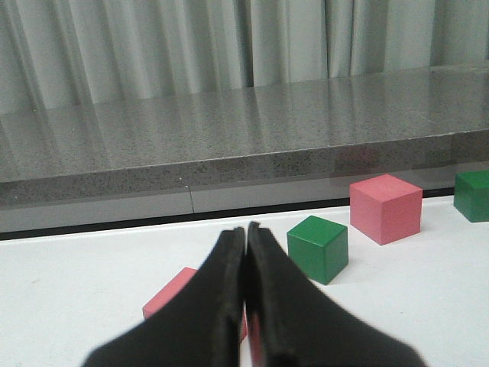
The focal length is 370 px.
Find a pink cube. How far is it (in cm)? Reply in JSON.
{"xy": [384, 202], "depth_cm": 43.7}
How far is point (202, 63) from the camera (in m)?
1.147
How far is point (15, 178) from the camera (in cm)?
55.3
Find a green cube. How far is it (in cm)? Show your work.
Position in the image: (318, 240)
Endpoints: (299, 223), (343, 267)
Apparent size = sqrt((343 - 299)^2 + (267 - 223)^2) = 62 px
True size: about 6.8 cm
Distance = focal length * true size / apparent size = 370 * 6.8 / 62 = 40.6 cm
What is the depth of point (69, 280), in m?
0.468
